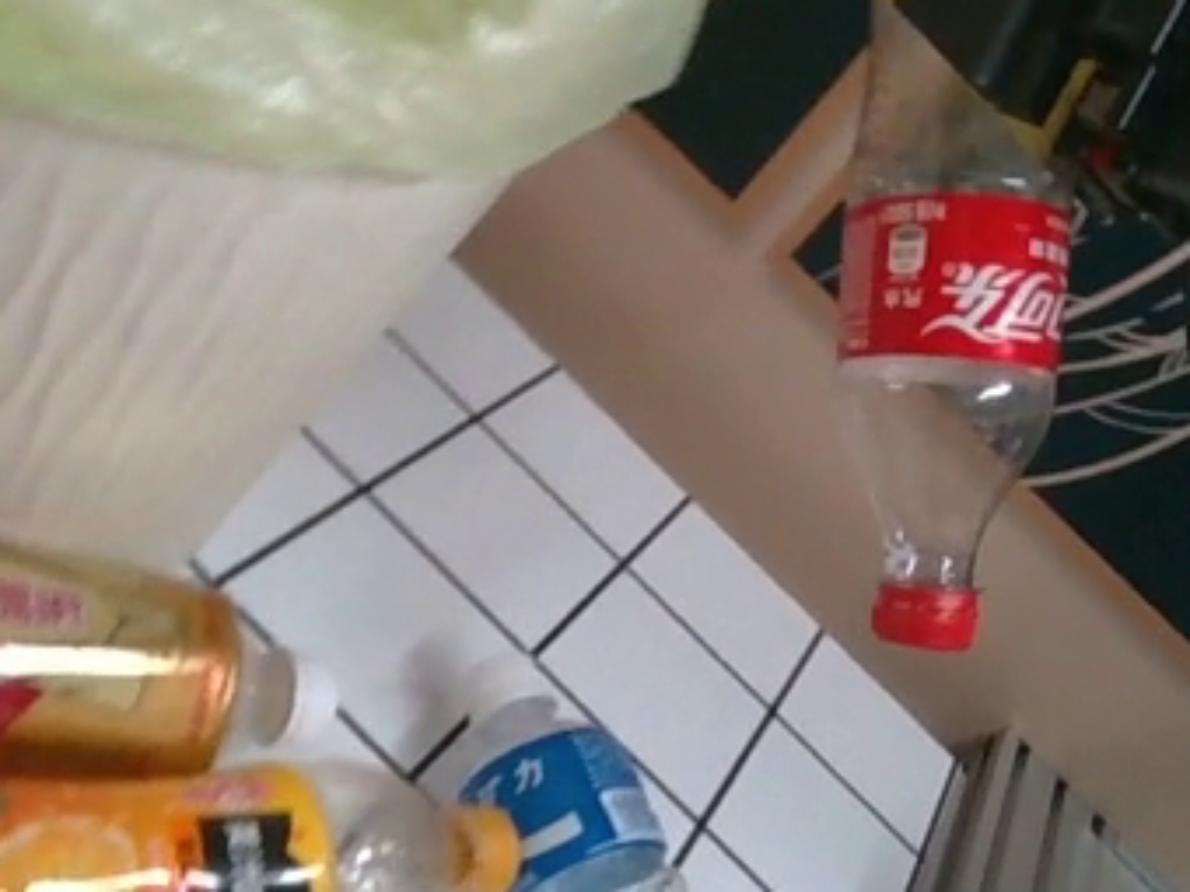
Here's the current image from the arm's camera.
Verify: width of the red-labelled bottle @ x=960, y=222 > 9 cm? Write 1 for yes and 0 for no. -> 0
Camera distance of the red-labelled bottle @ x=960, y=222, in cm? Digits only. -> 37.0
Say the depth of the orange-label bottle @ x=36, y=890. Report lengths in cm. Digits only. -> 32.6
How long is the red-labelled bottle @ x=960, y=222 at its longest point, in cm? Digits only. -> 15.2
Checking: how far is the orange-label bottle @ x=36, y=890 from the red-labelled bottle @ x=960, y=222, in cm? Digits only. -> 28.7
